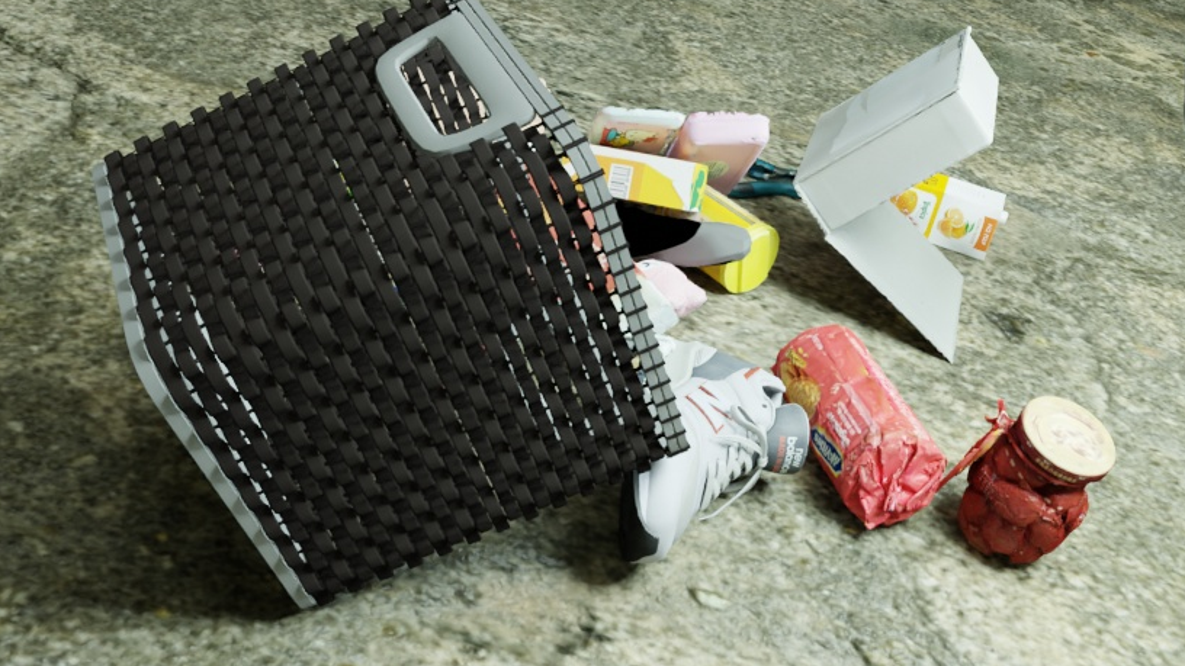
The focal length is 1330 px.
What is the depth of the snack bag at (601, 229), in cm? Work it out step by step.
Edges: (511, 128), (656, 337)
Real span ≈ 20.5 cm
Span in the image = √((656 - 511)² + (337 - 128)²) = 254 px
Depth = focal length × real span / span in the image = 1330 × 20.5 / 254 = 107.3 cm
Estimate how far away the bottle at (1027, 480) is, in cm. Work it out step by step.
Edges: (1087, 409), (974, 549)
Real span ≈ 12.7 cm
Span in the image = √((1087 - 974)² + (549 - 409)²) = 180 px
Depth = focal length × real span / span in the image = 1330 × 12.7 / 180 = 93.8 cm
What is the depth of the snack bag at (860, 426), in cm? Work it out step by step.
Edges: (792, 338), (917, 511)
Real span ≈ 15.7 cm
Span in the image = √((917 - 792)² + (511 - 338)²) = 213 px
Depth = focal length × real span / span in the image = 1330 × 15.7 / 213 = 98.0 cm
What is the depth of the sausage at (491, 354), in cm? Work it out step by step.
Edges: (455, 322), (519, 394)
Real span ≈ 7.4 cm
Span in the image = √((519 - 455)² + (394 - 322)²) = 96 px
Depth = focal length × real span / span in the image = 1330 × 7.4 / 96 = 102.5 cm
